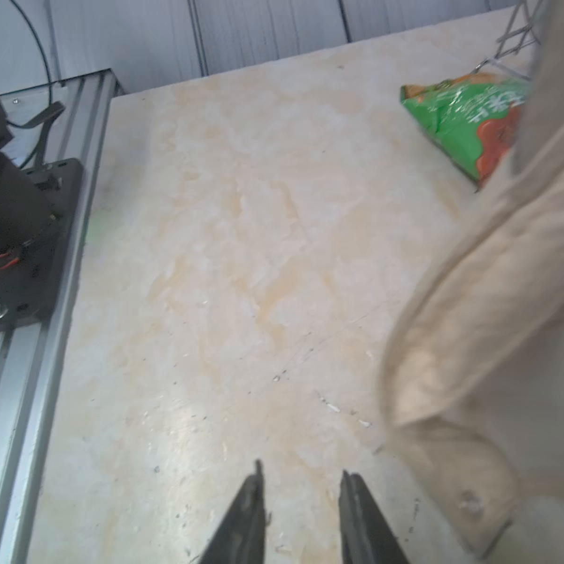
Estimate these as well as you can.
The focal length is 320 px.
| end effector approach offset of the green snack packet | 24.3 cm |
| the green snack packet vert. offset from the tool axis, wrist cam | Up: 10.3 cm |
| sideways move to the green snack packet | Right: 13.4 cm |
